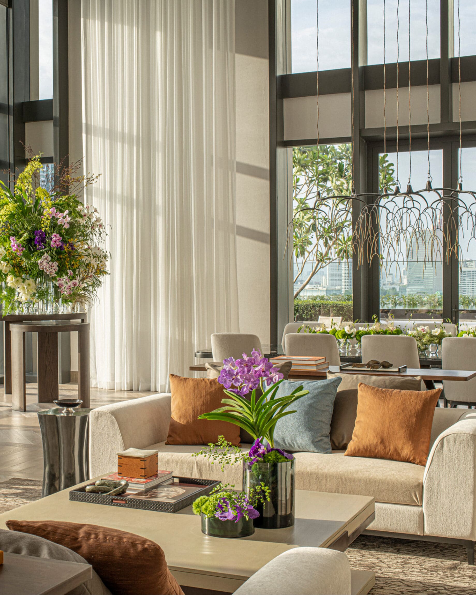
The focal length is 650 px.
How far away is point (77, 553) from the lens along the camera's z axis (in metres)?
1.31

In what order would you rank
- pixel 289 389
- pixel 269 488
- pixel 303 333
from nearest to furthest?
pixel 269 488, pixel 289 389, pixel 303 333

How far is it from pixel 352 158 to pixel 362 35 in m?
1.57

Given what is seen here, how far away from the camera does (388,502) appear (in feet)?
9.68

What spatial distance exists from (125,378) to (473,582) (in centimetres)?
597

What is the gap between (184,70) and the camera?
793 centimetres

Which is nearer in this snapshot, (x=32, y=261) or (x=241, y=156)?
(x=32, y=261)

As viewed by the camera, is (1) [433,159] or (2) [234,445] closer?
(2) [234,445]

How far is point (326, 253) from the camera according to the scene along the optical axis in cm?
534

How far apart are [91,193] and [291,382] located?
5.49m

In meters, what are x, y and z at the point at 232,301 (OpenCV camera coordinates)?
(-0.07, 0.05, 7.87)

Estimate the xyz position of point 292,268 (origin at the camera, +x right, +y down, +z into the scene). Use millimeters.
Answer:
(700, -369, 8273)

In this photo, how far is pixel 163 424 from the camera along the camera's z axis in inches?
148

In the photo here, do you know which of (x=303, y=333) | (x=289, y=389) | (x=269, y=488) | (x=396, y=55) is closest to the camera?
(x=269, y=488)

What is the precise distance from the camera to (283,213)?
8148mm

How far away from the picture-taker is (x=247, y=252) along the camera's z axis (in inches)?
317

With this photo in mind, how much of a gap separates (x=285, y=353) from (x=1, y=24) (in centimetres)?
629

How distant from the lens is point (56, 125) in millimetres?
8484

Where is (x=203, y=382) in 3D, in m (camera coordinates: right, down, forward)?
(-0.20, 0.49, 3.70)

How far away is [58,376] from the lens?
7953 millimetres

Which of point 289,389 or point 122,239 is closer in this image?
point 289,389

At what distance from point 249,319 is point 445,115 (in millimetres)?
3318

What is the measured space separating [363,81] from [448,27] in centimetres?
111
